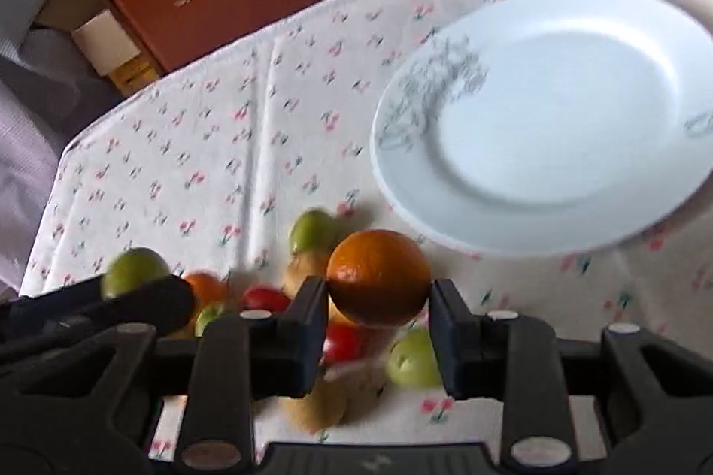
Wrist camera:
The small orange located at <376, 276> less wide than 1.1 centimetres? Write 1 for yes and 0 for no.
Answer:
0
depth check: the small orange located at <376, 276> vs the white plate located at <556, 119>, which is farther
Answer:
white plate
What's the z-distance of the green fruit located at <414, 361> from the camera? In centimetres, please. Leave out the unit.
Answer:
21.3
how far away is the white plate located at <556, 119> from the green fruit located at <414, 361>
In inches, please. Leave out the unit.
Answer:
6.0
